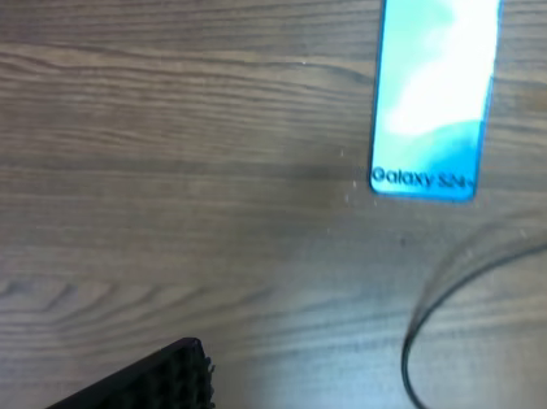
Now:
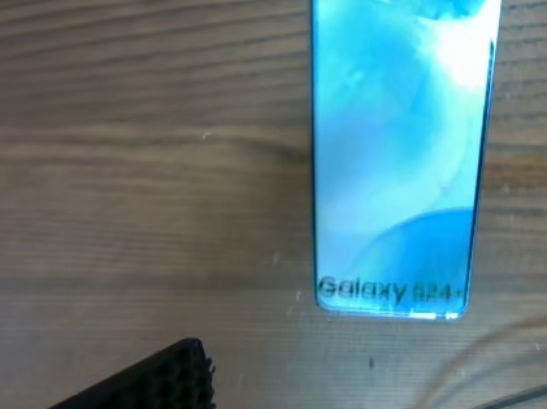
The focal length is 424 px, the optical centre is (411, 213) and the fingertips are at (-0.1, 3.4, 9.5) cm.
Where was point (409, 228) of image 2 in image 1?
[440, 133]
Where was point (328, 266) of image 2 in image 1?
[379, 160]
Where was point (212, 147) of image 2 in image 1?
[307, 71]
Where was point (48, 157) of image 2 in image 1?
[193, 72]
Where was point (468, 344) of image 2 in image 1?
[473, 228]
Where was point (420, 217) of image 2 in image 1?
[448, 125]
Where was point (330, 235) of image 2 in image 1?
[385, 137]
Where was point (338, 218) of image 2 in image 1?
[392, 123]
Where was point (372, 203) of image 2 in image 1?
[416, 113]
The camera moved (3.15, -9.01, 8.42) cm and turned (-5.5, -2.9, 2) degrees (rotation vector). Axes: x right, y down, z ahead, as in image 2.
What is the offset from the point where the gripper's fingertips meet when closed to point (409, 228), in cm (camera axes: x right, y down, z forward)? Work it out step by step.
Match in image 1: (440, 133)
Lens distortion: small
Without the rotation = (440, 133) rotated by (5.5, 2.9, -2) degrees = (459, 88)
Shift in y = 88 - 228 = -140 px
Pixels from centre = 88 - 213 = -125 px
Depth = (focal length * move down - pixels from centre * move ahead) / shift = (424 * (-9.01) - (-125) * 8.42) / (-140) = (-3820.24 - (-1052.5)) / (-140) = -2767.74 / (-140) = 19.8 cm
Right of the camera = (x - centre x) * depth / focal length = (409 - 411) * 19.8 / 424 = -0.1 cm
Down from the camera = (y - centre y) * depth / focal length = (228 - 213) * 19.8 / 424 = 0.7 cm
From the fingertips = (right, down, depth) - fingertips = (-0.1, 0.7, 19.8) - (-0.1, 3.4, 9.5) = (0.0, -2.7, 10.3) cm
Between the fingers? no
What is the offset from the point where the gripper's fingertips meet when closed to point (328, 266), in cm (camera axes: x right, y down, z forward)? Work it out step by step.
Match in image 1: (379, 160)
Lens distortion: small
Without the rotation = (379, 160) rotated by (5.5, 2.9, -2) degrees = (398, 119)
Shift in y = 119 - 266 = -147 px
Pixels from centre = 119 - 213 = -94 px
Depth = (focal length * move down - pixels from centre * move ahead) / shift = (424 * (-9.01) - (-94) * 8.42) / (-147) = (-3820.24 - (-791.48)) / (-147) = -3028.76 / (-147) = 20.6 cm
Right of the camera = (x - centre x) * depth / focal length = (328 - 411) * 20.6 / 424 = -4.0 cm
Down from the camera = (y - centre y) * depth / focal length = (266 - 213) * 20.6 / 424 = 2.6 cm
From the fingertips = (right, down, depth) - fingertips = (-4.0, 2.6, 20.6) - (-0.1, 3.4, 9.5) = (-3.9, -0.8, 11.1) cm
Between the fingers? no
